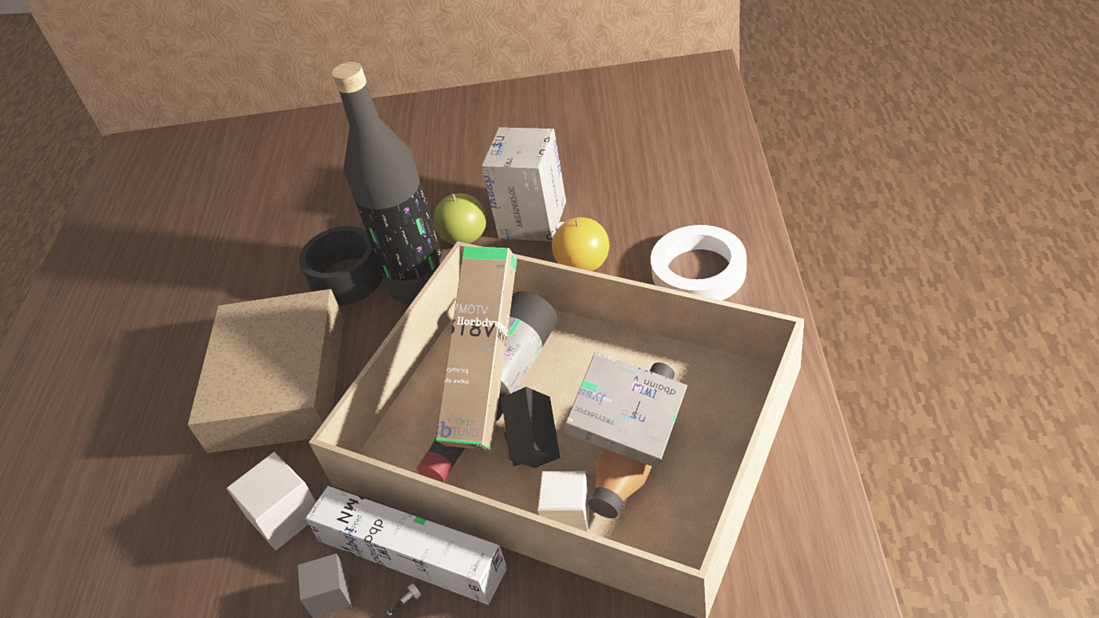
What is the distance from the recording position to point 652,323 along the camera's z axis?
3.408ft

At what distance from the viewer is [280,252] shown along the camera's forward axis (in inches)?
49.03

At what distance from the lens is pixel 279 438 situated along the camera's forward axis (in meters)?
1.015

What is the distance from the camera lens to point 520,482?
940 millimetres

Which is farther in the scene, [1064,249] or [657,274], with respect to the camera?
[1064,249]

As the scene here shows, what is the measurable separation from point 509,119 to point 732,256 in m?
0.453

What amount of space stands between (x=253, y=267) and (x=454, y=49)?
0.452m

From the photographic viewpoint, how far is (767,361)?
1.002 metres

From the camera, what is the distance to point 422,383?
1.049 m

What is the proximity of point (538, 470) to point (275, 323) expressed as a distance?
1.172ft

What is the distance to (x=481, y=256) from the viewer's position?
93.9 cm

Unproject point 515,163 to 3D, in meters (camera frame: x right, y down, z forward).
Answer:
(-0.040, -0.171, 1.114)

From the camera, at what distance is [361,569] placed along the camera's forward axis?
35.48 inches

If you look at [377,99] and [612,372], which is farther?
[377,99]

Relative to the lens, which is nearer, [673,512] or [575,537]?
[575,537]

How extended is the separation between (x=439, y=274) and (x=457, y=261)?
0.037m

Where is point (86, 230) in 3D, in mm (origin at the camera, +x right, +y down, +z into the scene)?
(-653, -111, 1341)
